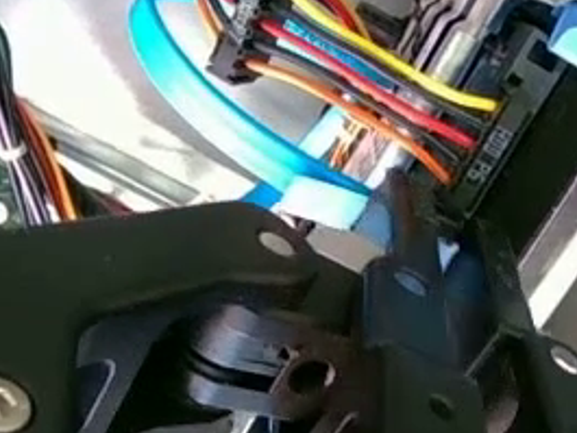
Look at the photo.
Who is nearer to the camera, point column 210, row 286 or point column 464, row 266?
[a] point column 464, row 266
[b] point column 210, row 286
b

What's the as-the-crow-flies distance from point column 242, row 218 to point column 210, row 286? In m, please.
0.017 meters

depth from camera for point column 408, row 294
[a] 0.117 meters
[b] 0.185 meters
a

Straight-line distance, point column 464, row 266 to point column 77, row 270?
[a] 0.018 meters
[b] 0.074 meters
[c] 0.036 meters
b

distance from point column 408, row 294 to point column 251, row 384?
[a] 0.052 meters
[b] 0.024 meters
b

Figure out whether point column 242, row 218 or point column 480, row 18 is nearer the camera.
[a] point column 480, row 18
[b] point column 242, row 218
b

Does point column 77, row 270 appear closer to the camera than point column 251, row 384 in this picture?
[a] Yes
[b] No
a

